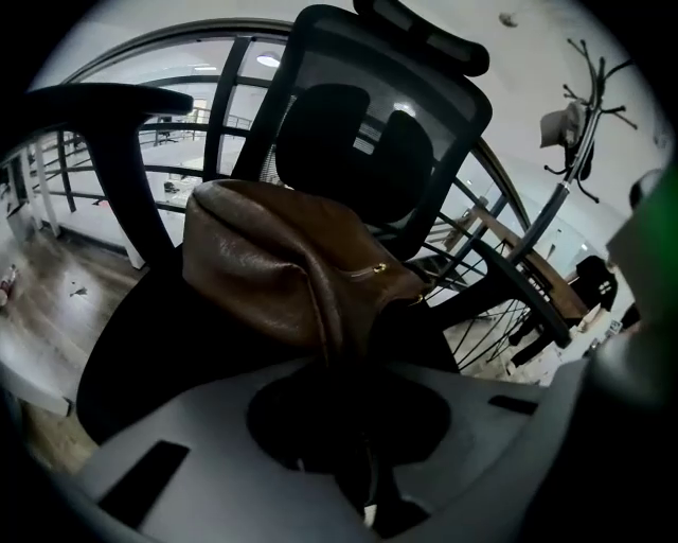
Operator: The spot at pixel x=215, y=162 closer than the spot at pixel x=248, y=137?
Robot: nope
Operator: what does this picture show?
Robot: it's a wide-angle view of a brown bag resting on a black mesh office chair, with a railing and a coat stand in the background.
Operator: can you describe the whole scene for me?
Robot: a brown leather-look bag is sitting on a black office chair with a mesh back and armrests. behind it there's a dark railing and a bright room with white walls, plus a coat stand with a hat hanging on it to the right. part of the gripper shows at the bottom, and the view has a curved, fisheye look.
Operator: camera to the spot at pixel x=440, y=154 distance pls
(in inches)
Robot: 11 inches
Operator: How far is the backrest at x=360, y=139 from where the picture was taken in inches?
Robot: 10 inches
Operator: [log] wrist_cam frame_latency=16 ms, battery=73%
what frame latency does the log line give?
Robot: the log gives a frame latency of 16 ms.
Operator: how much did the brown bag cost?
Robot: can't tell from a photo
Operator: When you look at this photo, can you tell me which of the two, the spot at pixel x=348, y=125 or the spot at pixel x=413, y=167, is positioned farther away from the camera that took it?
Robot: the spot at pixel x=413, y=167
